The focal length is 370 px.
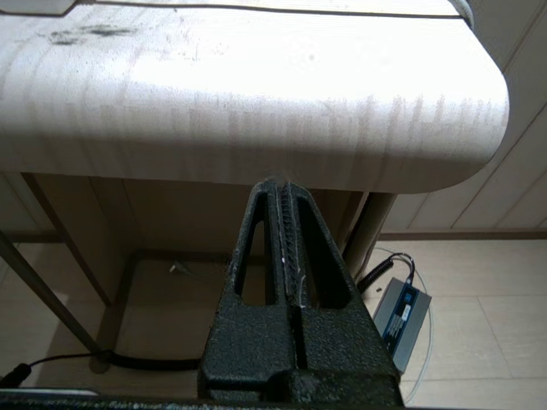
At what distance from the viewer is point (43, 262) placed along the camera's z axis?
944 millimetres

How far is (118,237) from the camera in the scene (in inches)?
32.75

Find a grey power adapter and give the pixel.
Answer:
(400,319)

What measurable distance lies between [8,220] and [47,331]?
0.289 meters

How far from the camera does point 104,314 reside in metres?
0.859

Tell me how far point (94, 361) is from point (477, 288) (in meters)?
0.953

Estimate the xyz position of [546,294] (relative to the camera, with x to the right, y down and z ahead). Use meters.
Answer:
(0.686, 0.225, 0.967)

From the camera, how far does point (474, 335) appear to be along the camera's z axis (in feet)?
2.919

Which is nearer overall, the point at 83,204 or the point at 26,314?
the point at 83,204

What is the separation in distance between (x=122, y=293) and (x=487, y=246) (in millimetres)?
1001

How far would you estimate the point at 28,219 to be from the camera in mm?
857

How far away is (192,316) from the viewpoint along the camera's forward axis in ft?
2.960

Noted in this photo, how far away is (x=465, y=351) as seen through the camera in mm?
861

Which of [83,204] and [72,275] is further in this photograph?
[72,275]

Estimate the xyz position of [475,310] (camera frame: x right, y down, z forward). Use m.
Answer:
(0.495, 0.259, 0.933)

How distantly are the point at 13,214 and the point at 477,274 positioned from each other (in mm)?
1188

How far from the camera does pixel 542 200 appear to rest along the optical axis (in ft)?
3.037
